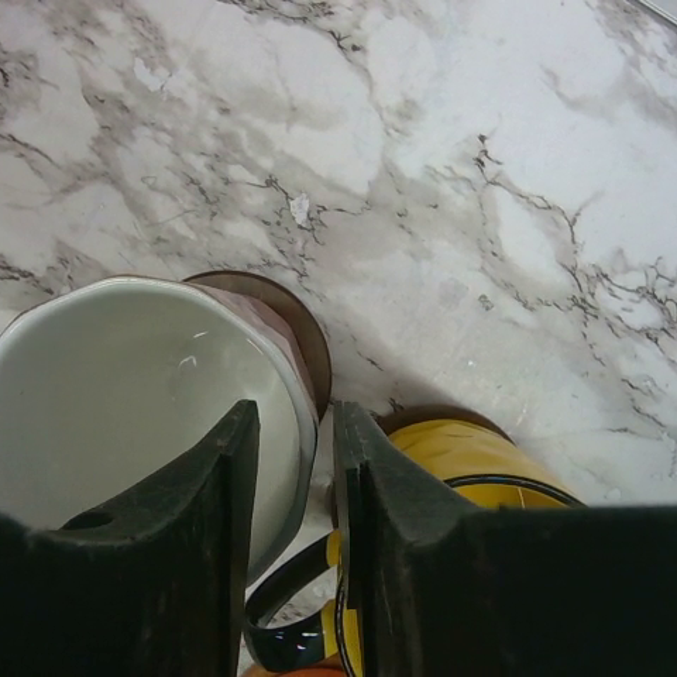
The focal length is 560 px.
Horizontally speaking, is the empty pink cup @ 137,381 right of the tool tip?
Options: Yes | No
No
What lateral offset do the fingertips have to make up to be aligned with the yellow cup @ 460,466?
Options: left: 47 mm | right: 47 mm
right: 47 mm
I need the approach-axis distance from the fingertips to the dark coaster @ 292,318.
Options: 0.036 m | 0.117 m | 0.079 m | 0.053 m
0.079 m
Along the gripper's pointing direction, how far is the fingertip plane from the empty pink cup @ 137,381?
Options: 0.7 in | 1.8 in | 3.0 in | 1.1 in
1.1 in
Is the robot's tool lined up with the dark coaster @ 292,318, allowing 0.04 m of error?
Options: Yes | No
No
